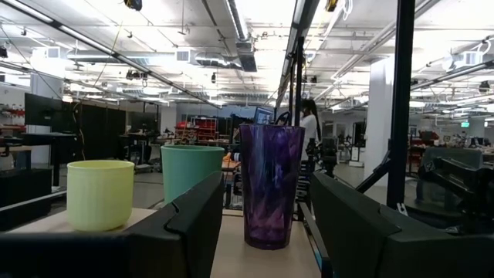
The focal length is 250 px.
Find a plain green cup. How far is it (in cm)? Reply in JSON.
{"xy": [191, 161], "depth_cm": 30.7}
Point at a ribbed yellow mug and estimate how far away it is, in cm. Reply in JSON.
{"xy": [100, 178], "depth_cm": 33.0}
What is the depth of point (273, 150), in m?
0.30
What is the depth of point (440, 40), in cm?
410.2
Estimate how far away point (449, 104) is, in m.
5.22
